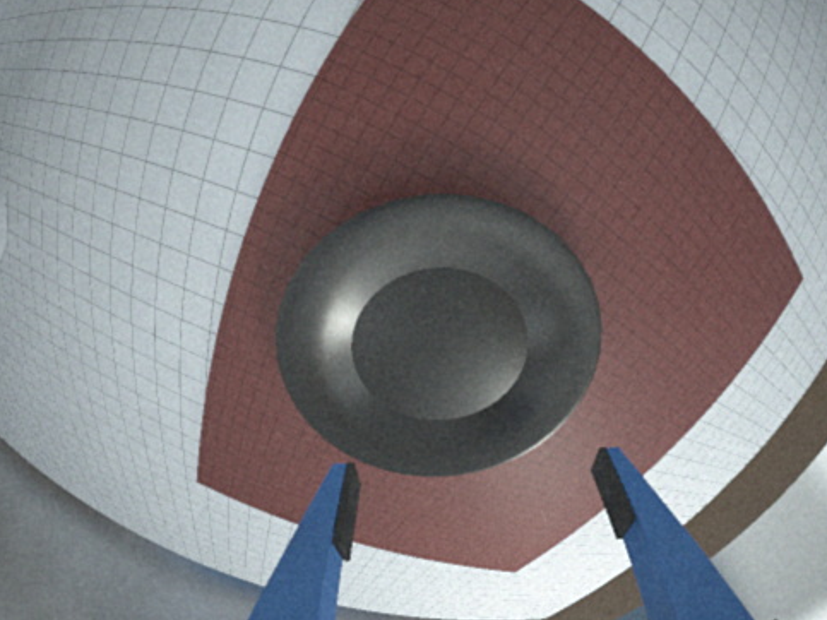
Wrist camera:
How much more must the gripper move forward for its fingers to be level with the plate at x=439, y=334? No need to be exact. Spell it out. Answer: Ten centimetres
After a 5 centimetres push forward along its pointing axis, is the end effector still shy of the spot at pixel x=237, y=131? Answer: Yes
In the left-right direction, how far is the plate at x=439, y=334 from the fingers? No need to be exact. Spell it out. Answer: One centimetre to the left
